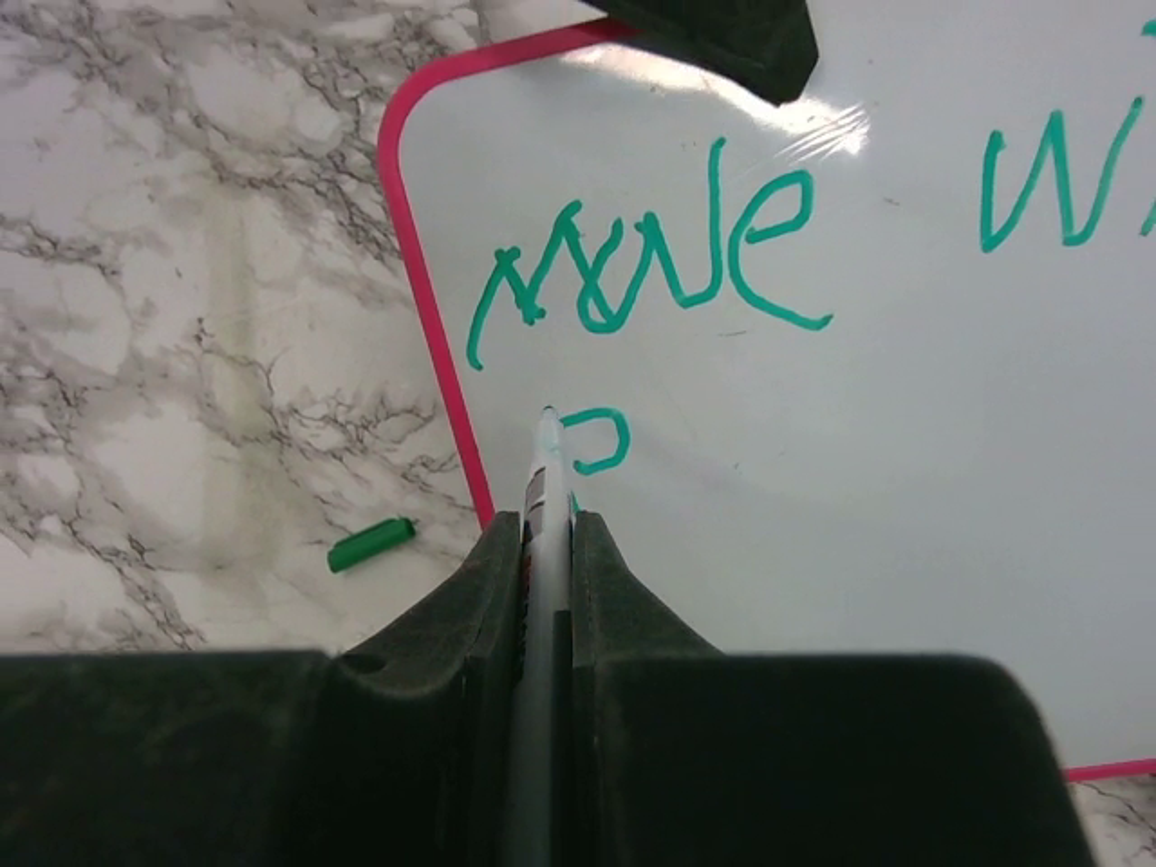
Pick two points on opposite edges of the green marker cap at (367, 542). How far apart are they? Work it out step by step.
Actual size ≈ 4.3 cm
Edges: (326, 562), (411, 522)
Size in the image = √((411 − 326)² + (562 − 522)²) = 94 px
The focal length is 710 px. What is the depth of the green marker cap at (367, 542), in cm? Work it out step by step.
Depth = focal length × actual size ÷ size in the image = 710 × 4.3 ÷ 94 = 32.5 cm
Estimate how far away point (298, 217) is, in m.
0.386
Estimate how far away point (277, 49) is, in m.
0.415
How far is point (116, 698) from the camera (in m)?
0.034
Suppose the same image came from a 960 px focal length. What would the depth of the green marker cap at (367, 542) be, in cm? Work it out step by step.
Depth = focal length × actual size ÷ size in the image = 960 × 4.3 ÷ 94 = 43.9 cm
